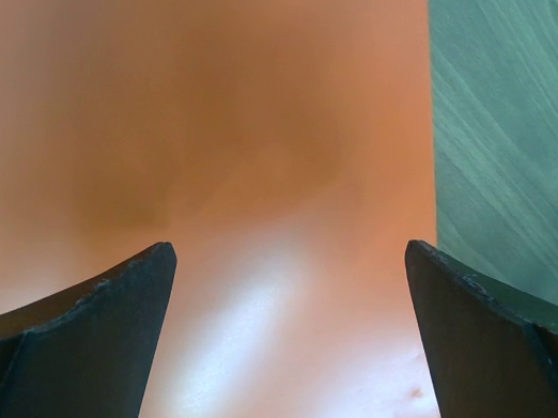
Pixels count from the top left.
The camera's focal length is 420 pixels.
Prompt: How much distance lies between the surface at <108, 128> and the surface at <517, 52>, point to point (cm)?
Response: 26.3 centimetres.

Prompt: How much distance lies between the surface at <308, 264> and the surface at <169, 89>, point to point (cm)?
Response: 9.7 centimetres.

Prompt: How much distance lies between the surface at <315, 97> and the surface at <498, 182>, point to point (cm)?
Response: 19.5 centimetres.

